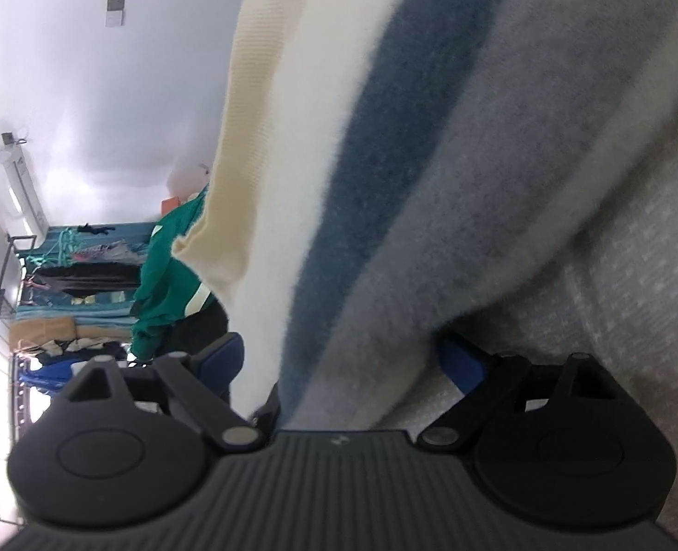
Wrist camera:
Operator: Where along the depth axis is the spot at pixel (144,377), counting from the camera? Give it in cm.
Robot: About 7.9 cm from the camera.
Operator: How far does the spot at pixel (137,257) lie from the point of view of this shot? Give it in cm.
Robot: That's 173.4 cm.
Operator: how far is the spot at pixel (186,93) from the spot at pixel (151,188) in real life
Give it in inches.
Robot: I get 28.3 in.
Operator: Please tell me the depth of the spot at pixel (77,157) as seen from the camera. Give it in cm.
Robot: Looks like 149.0 cm.
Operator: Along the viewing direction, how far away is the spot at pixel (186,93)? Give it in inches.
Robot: The spot at pixel (186,93) sits about 56.9 in away.
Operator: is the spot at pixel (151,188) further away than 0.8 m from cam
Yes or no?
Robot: Yes.
